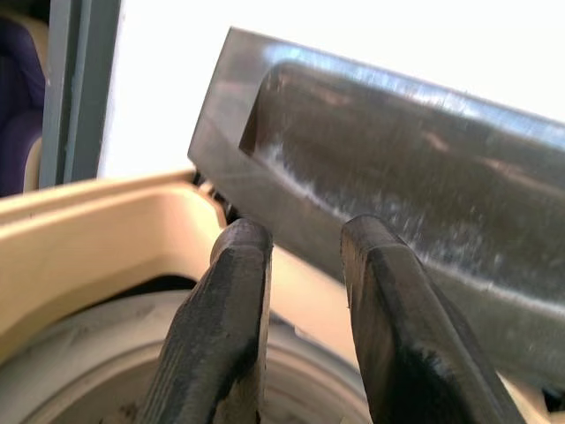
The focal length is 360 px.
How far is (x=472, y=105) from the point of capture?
24.5cm

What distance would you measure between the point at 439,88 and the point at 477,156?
55mm

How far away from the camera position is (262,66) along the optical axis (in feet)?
0.99

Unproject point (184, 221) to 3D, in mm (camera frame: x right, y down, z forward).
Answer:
(-83, 11, 301)

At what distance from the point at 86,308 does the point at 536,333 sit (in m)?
0.32

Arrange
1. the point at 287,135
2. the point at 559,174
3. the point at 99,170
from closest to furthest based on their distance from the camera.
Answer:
the point at 559,174 < the point at 287,135 < the point at 99,170

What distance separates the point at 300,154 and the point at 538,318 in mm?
207

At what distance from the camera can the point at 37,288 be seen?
223 mm

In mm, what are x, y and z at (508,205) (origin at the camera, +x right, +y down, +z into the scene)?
(154, -2, 242)

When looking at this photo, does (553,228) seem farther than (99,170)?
No

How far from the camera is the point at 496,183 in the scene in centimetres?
24.3

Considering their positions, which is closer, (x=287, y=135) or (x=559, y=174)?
(x=559, y=174)

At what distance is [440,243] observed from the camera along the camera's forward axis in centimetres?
26.5

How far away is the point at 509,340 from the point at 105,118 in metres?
0.66

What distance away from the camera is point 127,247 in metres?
0.27

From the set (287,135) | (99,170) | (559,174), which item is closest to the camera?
(559,174)

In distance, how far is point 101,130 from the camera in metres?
0.64

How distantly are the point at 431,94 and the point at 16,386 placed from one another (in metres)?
0.34

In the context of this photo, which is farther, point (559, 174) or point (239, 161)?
point (239, 161)

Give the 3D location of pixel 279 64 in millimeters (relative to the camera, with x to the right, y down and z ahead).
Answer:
(-2, -119, 295)

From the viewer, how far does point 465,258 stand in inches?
10.21

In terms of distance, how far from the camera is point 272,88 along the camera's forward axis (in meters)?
0.30

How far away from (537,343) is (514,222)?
0.09 metres
